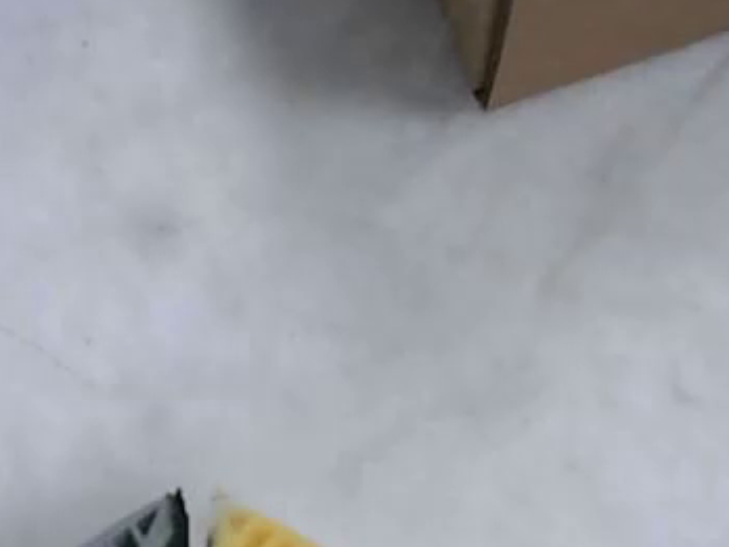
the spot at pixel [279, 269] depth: 164 mm
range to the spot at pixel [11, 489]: 156 mm
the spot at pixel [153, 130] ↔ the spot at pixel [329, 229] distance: 38 mm
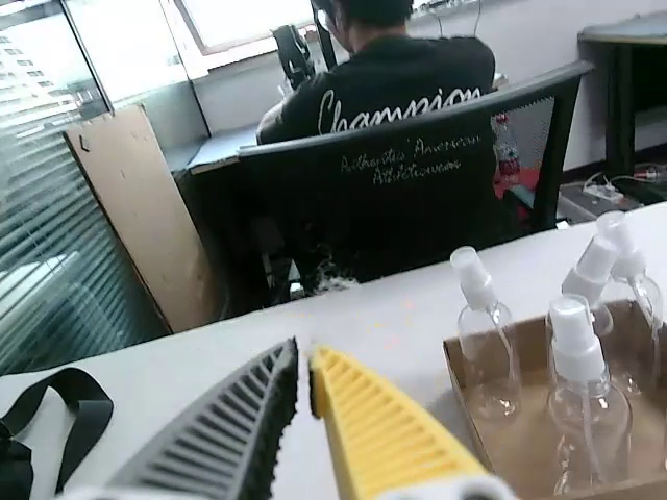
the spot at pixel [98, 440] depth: 477 mm
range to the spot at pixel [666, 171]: 2156 mm
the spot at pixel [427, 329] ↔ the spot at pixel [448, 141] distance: 330 mm
